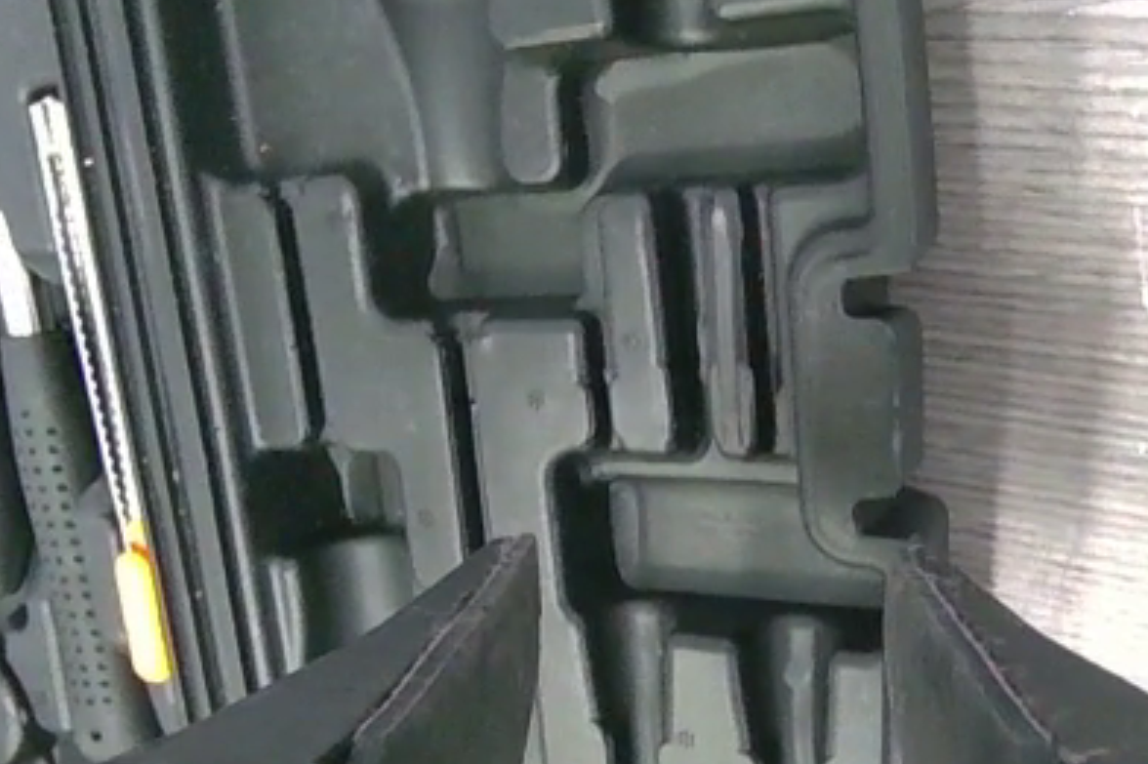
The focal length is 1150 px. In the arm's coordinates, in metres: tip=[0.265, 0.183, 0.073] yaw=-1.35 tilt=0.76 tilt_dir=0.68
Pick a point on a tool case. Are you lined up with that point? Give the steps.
Tool case: pixel (464, 57)
Where the gripper would land if lowered straight down: (790, 505)
Error right in the picture ≈ -0.067 m
Error up in the picture ≈ 0.071 m
Picture right, in the arm's axes = (cos(yaw), sin(yaw)) = (cos(-1.35), sin(-1.35)) = (0.219, -0.976)
Picture up, in the arm's axes = (-sin(yaw), cos(yaw)) = (0.976, 0.219)
Move = error right × picture right + error up × picture up = -0.067 × (0.219, -0.976) + 0.071 × (0.976, 0.219) = (0.055, 0.081) m
New position = tip + move = (0.265, 0.183) + (0.055, 0.081) = (0.320, 0.264) m
Length of the move = √(0.055² + 0.081²) = 0.098 m
Lined up (within 0.02 m)? 0.098 ≥ 0.02, so no
